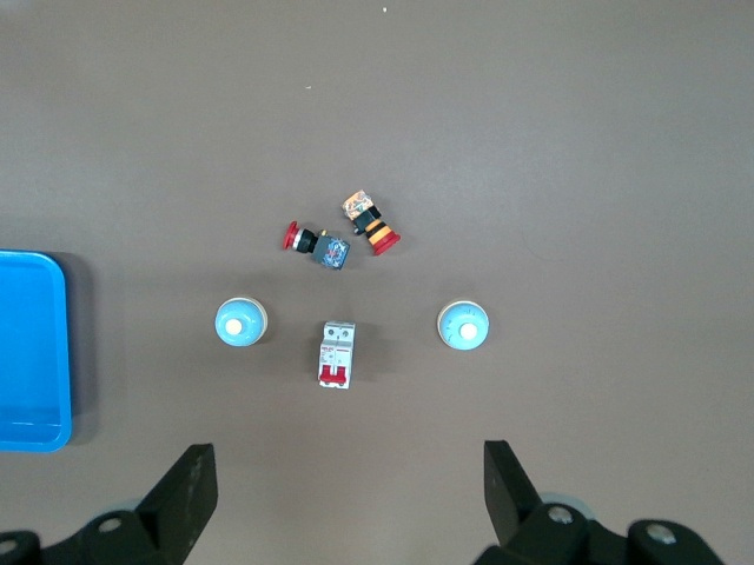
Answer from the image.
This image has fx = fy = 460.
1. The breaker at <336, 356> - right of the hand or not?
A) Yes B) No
B
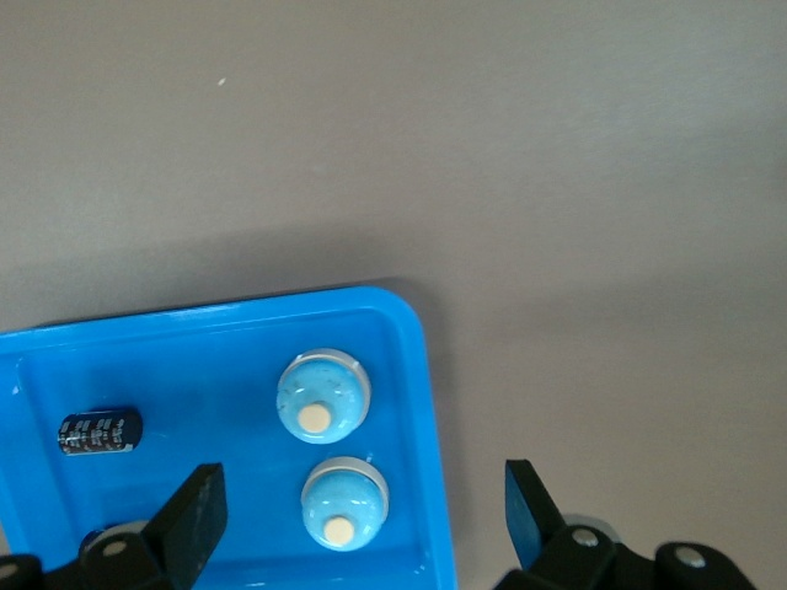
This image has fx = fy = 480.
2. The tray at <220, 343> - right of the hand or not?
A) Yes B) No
B
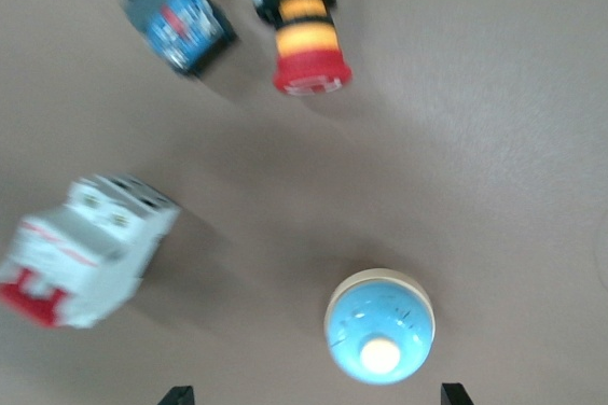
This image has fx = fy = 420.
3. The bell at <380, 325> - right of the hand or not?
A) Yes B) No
A
